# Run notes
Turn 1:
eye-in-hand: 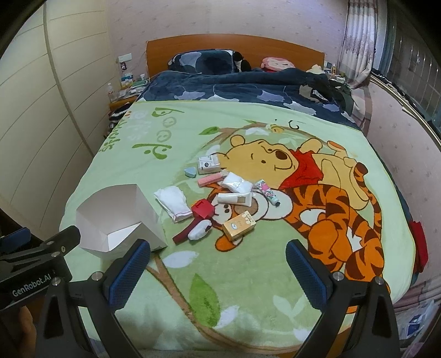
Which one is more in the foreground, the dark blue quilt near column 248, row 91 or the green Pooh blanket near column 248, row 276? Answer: The green Pooh blanket.
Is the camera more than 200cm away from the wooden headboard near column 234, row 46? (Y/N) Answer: N.
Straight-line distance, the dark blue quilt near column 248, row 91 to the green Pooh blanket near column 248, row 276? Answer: 113.6cm.
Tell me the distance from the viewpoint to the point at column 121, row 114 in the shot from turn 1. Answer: 117.8cm.
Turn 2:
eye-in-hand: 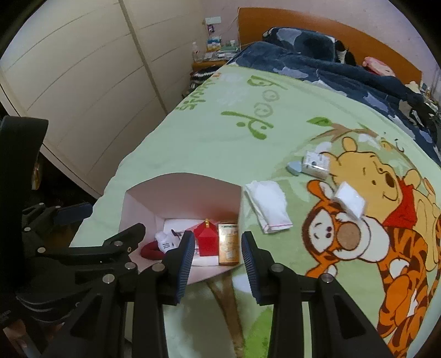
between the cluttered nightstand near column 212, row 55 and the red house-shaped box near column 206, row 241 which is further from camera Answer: The cluttered nightstand.
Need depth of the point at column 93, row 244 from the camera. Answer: 38.6cm.
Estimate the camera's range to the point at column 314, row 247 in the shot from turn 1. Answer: 43.3cm.
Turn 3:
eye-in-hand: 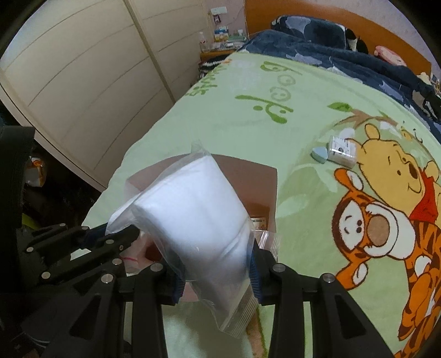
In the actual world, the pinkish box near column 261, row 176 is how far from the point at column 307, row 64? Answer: 84.1cm.
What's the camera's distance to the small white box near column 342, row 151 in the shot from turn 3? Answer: 30.9cm.
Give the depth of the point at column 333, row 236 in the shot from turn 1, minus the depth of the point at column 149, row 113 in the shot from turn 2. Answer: -69.5cm.
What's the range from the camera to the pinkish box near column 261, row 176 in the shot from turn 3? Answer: 17.9cm.
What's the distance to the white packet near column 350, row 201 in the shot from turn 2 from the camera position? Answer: 32.4cm.
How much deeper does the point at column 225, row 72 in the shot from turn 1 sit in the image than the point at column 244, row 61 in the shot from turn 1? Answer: 24.5cm.
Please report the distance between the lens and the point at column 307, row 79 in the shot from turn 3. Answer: 50.4cm.
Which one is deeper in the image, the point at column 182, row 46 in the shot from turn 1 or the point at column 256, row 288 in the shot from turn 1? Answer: The point at column 182, row 46 in the shot from turn 1.
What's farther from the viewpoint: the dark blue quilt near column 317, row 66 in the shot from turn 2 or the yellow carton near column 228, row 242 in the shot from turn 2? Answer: The dark blue quilt.
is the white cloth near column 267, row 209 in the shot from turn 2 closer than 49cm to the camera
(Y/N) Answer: Y.
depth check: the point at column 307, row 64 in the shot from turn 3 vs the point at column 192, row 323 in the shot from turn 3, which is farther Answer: The point at column 307, row 64 in the shot from turn 3.
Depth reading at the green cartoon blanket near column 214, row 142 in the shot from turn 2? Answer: 49.9cm.
